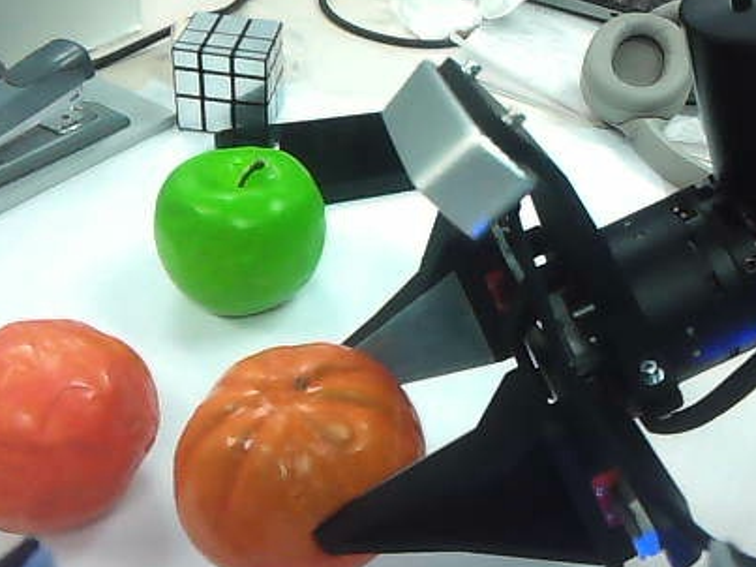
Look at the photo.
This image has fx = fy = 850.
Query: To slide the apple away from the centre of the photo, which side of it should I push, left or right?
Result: right
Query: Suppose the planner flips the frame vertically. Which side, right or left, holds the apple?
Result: left
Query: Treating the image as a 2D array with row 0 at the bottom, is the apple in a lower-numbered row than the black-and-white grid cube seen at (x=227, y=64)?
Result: yes
